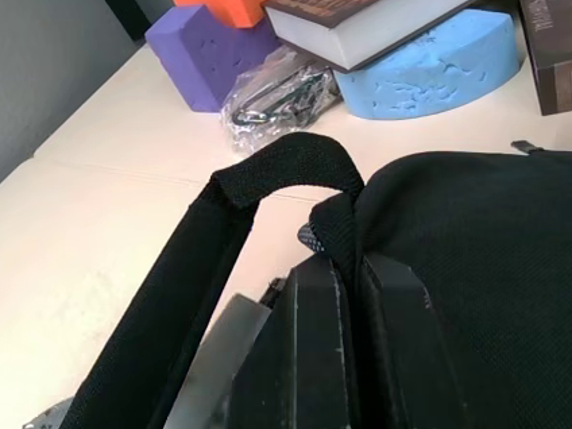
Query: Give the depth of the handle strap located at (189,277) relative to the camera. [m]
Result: 0.101 m
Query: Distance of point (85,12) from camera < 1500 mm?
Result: yes
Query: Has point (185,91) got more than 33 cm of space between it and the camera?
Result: yes
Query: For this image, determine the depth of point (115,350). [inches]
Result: 3.4 in
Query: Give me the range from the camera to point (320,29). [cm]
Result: 38.8 cm
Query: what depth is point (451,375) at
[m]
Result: 0.062 m
